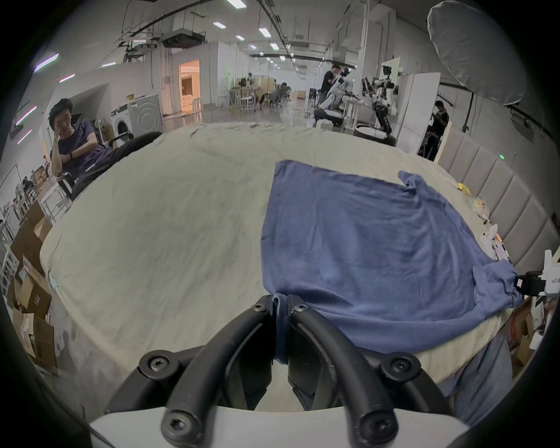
In this picture, how far from the camera is the surface at (387, 188)?

419 millimeters

Is the surface at (277, 180) farther from the camera than the surface at (365, 169)? Write 1 for yes and 0 for no.

0

Camera-to-surface at (291, 86) range?

4828 millimeters

Which is more close to camera, the surface at (341, 95) or the surface at (406, 124)?

the surface at (406, 124)

